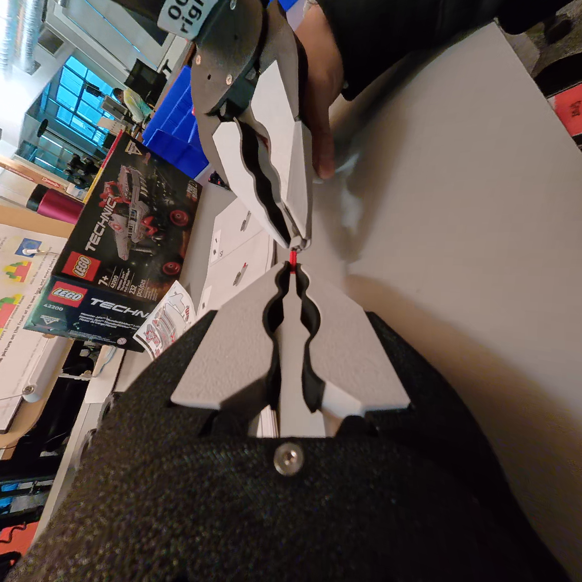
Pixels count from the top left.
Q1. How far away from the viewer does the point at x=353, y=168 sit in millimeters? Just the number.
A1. 212

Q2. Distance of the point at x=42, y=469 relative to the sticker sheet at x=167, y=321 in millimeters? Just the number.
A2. 635

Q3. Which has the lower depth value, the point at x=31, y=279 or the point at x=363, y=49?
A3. point at x=363, y=49

